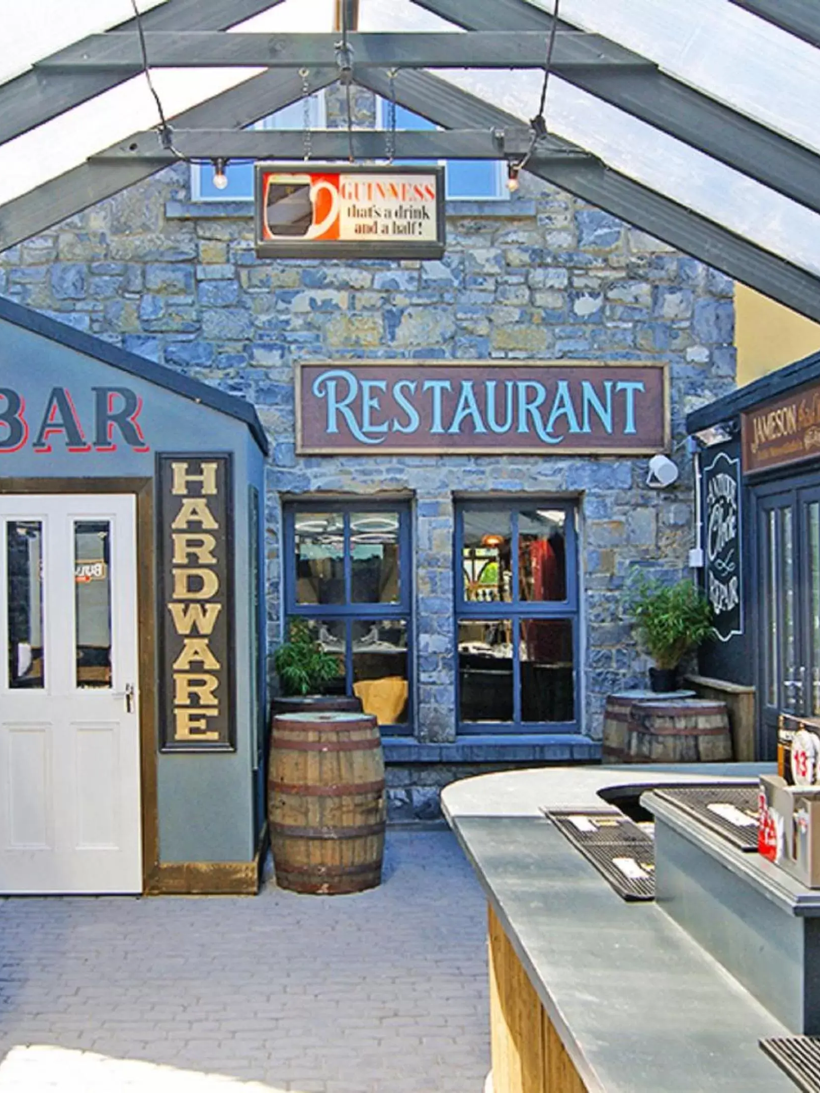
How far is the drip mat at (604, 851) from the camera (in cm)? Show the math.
Edge pixels: (567, 808), (652, 900)
True size ≈ 35.6 cm
Apparent size = √((652 - 567)² + (900 - 808)²) = 125 px
Focal length ≈ 1310 px
Depth = focal length × true size / apparent size = 1310 × 35.6 / 125 = 373.1 cm
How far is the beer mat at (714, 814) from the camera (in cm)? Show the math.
Edge pixels: (650, 792), (758, 793)
True size ≈ 25.1 cm
Apparent size = √((758 - 650)² + (793 - 792)²) = 108 px
Depth = focal length × true size / apparent size = 1310 × 25.1 / 108 = 304.5 cm
